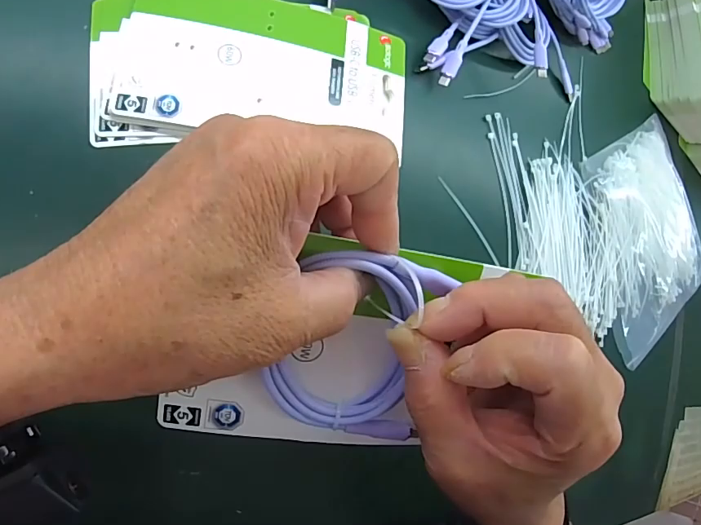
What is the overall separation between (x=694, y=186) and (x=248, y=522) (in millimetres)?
649

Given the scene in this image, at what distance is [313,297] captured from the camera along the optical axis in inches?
6.50

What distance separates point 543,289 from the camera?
6.68 inches

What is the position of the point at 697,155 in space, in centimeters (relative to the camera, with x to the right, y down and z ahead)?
(46.2, -14.7, 53.4)

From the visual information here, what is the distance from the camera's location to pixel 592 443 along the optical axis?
15.5 centimetres

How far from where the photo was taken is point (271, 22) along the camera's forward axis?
0.937 feet

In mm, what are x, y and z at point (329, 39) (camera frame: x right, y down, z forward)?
(-10, -144, 301)

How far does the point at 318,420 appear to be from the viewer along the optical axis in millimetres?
215

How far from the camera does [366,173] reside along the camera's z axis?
0.161 meters

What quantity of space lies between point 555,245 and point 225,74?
0.278 meters

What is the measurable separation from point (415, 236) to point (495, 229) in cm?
7.2

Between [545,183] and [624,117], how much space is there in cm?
18.5

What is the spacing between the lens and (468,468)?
7.22 inches

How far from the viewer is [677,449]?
0.499 meters

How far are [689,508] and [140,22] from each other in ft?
5.638

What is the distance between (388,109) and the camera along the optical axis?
0.320 metres

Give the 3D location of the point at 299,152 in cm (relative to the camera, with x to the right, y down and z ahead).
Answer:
(-1.4, -3.2, 14.4)
